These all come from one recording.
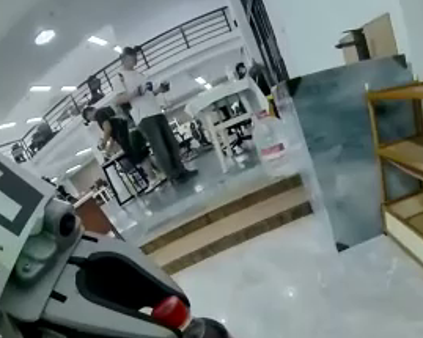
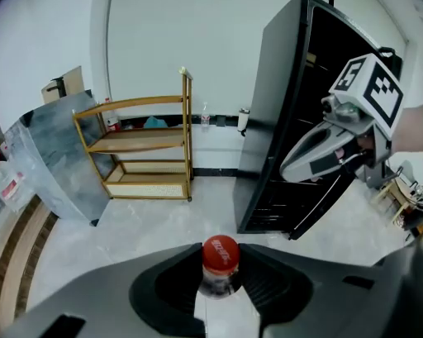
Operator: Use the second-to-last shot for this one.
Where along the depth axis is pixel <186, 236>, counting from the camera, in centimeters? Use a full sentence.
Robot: Seen from the camera, pixel <186, 236> lies at a depth of 206.4cm.
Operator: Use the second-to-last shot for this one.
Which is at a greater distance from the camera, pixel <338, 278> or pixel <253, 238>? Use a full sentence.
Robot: In terms of distance to the camera, between pixel <338, 278> and pixel <253, 238> the larger belongs to pixel <253, 238>.
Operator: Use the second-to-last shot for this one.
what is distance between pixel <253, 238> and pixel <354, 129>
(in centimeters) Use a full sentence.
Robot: The segment joining pixel <253, 238> and pixel <354, 129> has a length of 104.7cm.
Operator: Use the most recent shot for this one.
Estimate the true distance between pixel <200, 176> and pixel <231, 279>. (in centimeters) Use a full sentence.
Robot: The estimated distance from pixel <231, 279> to pixel <200, 176> is 110.5cm.
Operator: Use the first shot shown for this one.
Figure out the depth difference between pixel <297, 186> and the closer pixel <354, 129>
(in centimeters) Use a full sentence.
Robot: Pixel <297, 186> sits deeper in the scene than pixel <354, 129>, by 97.5cm.
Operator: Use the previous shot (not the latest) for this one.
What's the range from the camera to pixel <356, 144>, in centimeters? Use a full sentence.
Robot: Pixel <356, 144> is at a depth of 91.5cm.
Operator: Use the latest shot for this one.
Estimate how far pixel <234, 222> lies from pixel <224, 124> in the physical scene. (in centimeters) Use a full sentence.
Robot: Taking depth into account, pixel <224, 124> and pixel <234, 222> are 85.4cm apart.
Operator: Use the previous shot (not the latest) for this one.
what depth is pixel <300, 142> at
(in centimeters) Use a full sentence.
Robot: Relative to the camera, pixel <300, 142> sits at a depth of 103.8cm.
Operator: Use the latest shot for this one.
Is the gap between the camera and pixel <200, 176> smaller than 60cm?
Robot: no
